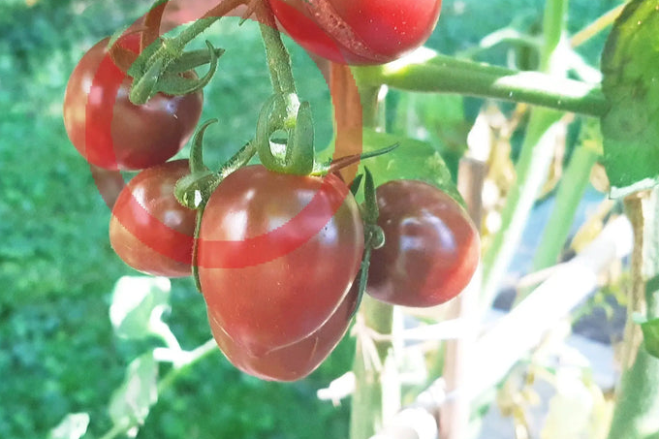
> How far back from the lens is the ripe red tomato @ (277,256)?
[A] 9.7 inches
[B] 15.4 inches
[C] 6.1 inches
[A]
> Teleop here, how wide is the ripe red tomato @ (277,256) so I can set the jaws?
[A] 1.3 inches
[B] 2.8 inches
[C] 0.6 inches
[A]
